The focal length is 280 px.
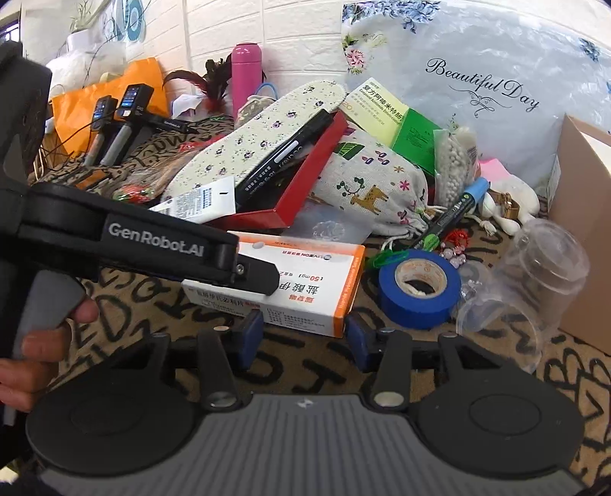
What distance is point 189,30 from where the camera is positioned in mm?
584

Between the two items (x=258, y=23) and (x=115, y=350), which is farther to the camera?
(x=258, y=23)

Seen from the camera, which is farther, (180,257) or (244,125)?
(244,125)

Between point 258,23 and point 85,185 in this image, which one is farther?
point 258,23

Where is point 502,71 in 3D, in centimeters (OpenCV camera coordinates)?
(25.7, -23.6, 25.2)

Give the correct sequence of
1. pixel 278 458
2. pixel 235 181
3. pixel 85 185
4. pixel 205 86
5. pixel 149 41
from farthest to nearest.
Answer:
pixel 149 41 → pixel 205 86 → pixel 85 185 → pixel 235 181 → pixel 278 458

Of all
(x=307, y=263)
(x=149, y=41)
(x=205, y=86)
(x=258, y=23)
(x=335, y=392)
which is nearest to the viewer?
(x=335, y=392)

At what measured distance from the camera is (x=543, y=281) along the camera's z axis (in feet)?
0.297

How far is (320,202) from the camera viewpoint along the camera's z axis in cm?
23.3

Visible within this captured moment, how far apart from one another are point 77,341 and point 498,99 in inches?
20.71

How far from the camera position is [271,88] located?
357 millimetres

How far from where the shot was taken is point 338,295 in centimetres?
14.0

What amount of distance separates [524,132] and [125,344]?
0.489 metres

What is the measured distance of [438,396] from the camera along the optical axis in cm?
5.4

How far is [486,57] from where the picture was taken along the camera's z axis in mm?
256

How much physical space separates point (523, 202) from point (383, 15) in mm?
331

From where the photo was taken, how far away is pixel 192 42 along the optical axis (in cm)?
60.5

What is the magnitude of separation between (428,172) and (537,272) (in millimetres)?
182

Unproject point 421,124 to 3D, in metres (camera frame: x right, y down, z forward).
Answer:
(0.118, -0.130, 0.257)

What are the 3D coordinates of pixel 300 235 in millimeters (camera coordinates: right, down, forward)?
(-5, -11, 214)

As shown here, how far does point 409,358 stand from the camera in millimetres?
77

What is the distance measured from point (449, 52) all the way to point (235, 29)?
494 mm

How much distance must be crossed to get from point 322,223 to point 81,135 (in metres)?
0.818
